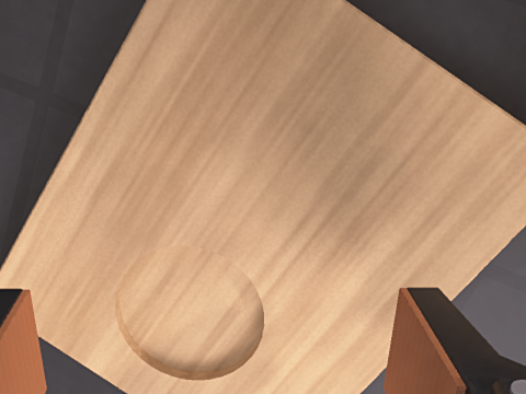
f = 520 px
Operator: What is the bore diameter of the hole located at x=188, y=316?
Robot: 4 centimeters.
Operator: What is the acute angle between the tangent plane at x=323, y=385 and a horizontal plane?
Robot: 0°.
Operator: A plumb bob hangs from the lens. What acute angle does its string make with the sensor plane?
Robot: 72°.
